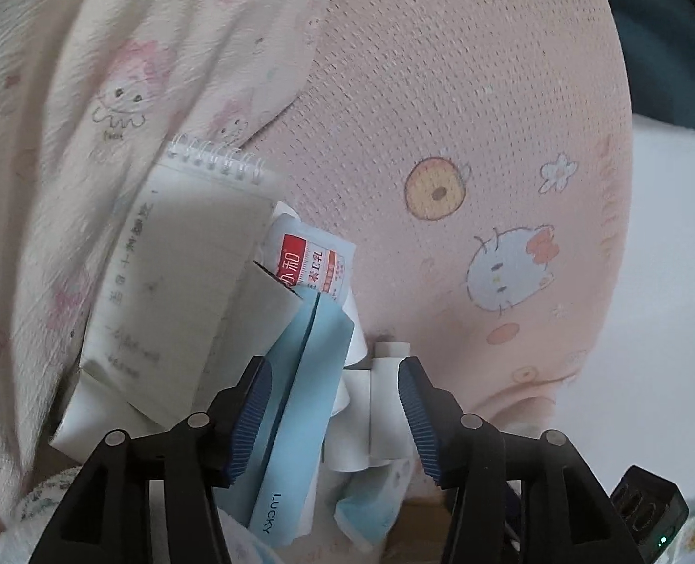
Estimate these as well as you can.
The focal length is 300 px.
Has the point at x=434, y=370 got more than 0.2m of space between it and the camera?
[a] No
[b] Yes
[b]
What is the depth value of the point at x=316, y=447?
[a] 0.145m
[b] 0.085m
[a]
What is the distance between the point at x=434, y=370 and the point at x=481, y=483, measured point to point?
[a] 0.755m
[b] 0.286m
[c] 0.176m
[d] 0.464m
[d]
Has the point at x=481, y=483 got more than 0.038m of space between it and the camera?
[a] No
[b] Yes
[b]
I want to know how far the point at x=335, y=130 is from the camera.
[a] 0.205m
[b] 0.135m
[a]
